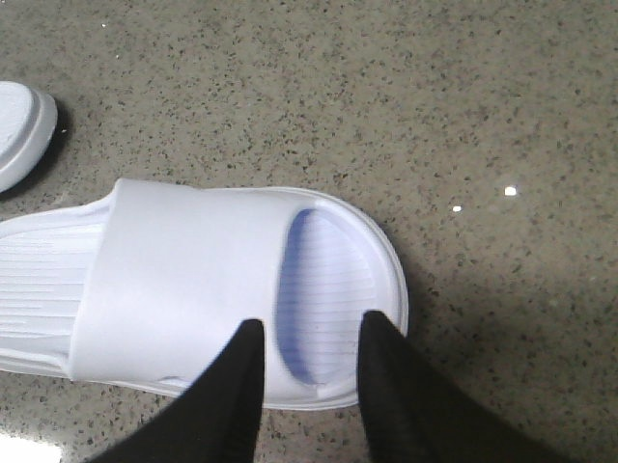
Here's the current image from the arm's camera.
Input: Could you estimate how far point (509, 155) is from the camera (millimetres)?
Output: 223 mm
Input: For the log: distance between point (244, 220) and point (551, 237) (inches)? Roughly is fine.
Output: 5 in
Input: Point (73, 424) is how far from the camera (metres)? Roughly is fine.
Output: 0.23 m
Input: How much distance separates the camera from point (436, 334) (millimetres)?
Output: 201 mm
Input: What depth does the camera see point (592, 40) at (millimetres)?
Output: 235 mm
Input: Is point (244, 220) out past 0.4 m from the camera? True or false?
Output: False
